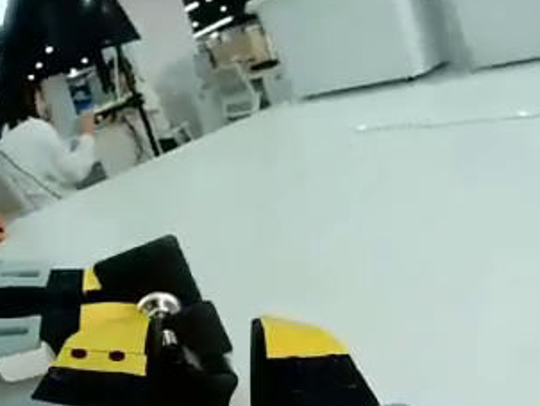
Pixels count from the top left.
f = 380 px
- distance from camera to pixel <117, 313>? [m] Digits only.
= 0.18
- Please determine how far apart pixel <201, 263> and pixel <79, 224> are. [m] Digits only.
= 0.28
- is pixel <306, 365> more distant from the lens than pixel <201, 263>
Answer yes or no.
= no
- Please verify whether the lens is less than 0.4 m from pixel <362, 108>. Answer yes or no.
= no
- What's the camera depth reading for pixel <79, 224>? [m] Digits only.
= 0.46
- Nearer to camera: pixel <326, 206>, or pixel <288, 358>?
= pixel <288, 358>
